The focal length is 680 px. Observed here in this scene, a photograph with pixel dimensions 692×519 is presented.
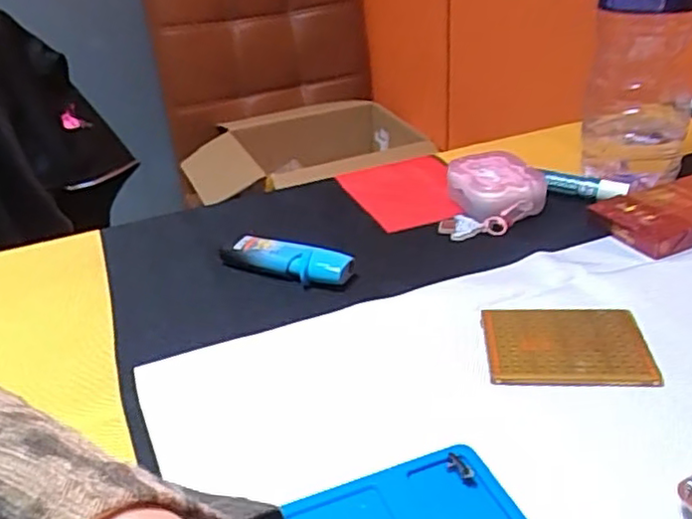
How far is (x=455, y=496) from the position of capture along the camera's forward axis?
0.249 metres

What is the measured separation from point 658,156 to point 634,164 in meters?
0.016

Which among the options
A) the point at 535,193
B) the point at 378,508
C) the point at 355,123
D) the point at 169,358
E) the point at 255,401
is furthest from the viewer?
the point at 355,123

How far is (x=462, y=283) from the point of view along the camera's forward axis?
37.6cm

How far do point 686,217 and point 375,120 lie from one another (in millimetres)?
907

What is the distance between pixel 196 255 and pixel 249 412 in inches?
4.50

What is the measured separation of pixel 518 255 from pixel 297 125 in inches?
36.16

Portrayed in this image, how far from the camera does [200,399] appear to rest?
35.6 centimetres

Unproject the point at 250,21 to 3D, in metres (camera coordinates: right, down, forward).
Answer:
(-0.176, -0.438, 1.247)

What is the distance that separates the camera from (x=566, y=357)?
0.307 meters

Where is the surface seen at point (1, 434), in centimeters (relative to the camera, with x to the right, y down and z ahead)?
(-9.3, 4.8, 18.4)

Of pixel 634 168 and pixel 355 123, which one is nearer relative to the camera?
pixel 634 168

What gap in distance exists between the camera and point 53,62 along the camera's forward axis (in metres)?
0.861

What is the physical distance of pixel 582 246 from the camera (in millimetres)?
406

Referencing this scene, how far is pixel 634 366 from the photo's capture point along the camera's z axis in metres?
0.301

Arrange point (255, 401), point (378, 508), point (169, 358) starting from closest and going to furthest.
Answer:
point (378, 508) < point (169, 358) < point (255, 401)

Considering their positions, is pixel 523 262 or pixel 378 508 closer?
pixel 378 508

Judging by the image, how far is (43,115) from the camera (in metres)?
0.825

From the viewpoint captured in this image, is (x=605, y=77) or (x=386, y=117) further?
(x=386, y=117)

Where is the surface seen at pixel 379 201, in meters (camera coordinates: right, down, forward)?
(0.024, -0.042, 0.487)

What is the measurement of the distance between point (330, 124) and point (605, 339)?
3.265ft

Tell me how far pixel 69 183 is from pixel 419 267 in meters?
0.584

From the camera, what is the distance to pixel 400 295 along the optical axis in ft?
1.208
